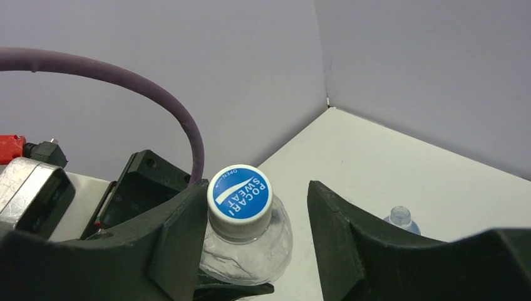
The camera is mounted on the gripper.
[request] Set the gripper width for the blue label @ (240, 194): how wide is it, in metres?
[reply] Around 0.024m across.
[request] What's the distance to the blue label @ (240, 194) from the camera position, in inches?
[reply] Close to 4.7in.
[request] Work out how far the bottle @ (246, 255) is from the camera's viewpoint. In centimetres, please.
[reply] 15.7cm.
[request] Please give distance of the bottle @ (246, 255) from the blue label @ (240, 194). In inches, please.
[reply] Around 2.2in, point to point.
